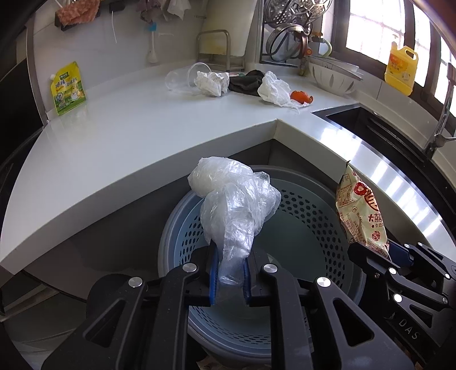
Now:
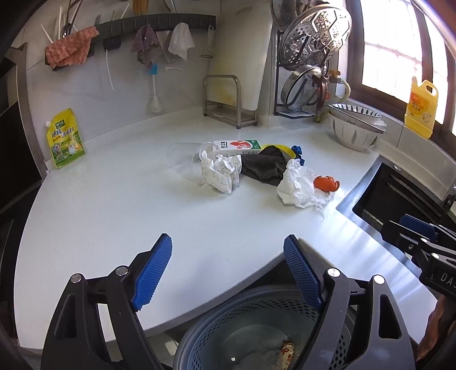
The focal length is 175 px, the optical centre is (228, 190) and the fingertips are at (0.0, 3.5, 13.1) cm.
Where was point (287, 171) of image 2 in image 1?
[265, 77]
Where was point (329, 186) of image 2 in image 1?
[304, 98]
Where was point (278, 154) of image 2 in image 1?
[260, 75]
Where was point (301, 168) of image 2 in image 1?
[278, 80]
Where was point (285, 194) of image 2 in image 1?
[265, 96]
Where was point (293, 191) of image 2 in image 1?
[270, 91]
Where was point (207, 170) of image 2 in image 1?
[202, 78]
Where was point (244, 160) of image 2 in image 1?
[231, 79]
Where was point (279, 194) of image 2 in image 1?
[259, 94]
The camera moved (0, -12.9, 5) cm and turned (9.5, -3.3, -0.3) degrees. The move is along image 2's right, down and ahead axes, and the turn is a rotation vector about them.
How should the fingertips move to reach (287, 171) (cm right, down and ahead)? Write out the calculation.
Same point in image 1: (265, 77)
Lens distortion: too large to triangulate
Depth ≈ 23.3 cm
Right of the camera ≈ 8.3 cm
Down from the camera ≈ -2.7 cm
Offset = (right, down, depth) - fingertips = (8.3, -2.7, 23.3) - (0.0, 3.5, 13.1) = (8.3, -6.2, 10.2) cm
Would the fingertips close on that exact spot? no
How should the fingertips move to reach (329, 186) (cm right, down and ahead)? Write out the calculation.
Same point in image 1: (304, 98)
Lens distortion: too large to triangulate
Depth ≈ 26.1 cm
Right of the camera ≈ 17.3 cm
Down from the camera ≈ -0.6 cm
Offset = (right, down, depth) - fingertips = (17.3, -0.6, 26.1) - (0.0, 3.5, 13.1) = (17.3, -4.1, 13.0) cm
Would the fingertips close on that exact spot? no
